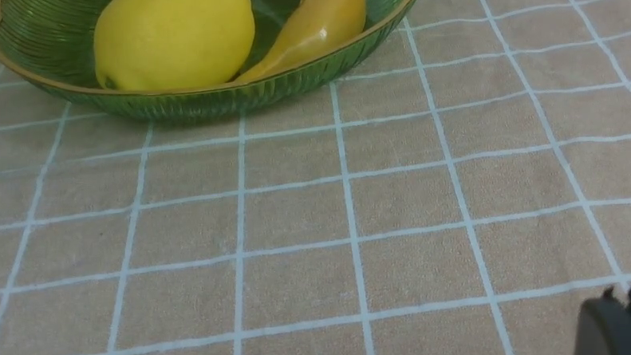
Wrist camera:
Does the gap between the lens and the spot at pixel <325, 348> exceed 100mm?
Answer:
yep
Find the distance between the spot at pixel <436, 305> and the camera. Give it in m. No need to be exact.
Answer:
Roughly 0.27m from the viewpoint.
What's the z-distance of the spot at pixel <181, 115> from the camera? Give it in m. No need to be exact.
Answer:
Somewhere near 0.36m.
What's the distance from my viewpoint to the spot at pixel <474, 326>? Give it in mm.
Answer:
I'd say 261mm.
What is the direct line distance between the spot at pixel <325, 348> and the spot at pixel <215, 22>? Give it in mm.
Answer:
I'd say 173mm.
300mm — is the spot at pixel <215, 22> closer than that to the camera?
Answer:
nope
